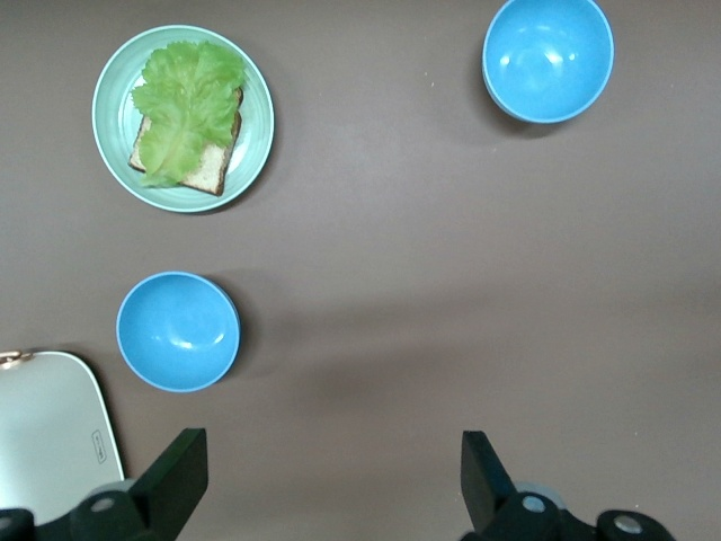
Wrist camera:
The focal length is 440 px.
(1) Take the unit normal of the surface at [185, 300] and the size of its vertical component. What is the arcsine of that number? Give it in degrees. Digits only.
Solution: 67
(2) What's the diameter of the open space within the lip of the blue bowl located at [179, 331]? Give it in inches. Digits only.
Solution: 4.9
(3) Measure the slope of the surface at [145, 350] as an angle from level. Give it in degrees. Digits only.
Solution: 58
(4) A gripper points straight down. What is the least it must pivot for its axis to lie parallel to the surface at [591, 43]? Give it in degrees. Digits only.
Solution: 35
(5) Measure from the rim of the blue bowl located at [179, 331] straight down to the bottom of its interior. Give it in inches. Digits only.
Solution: 1.6
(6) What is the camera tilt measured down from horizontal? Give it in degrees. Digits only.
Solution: 84
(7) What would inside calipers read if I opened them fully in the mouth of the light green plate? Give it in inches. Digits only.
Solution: 7.4
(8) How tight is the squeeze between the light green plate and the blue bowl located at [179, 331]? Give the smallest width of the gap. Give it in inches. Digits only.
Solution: 2.6
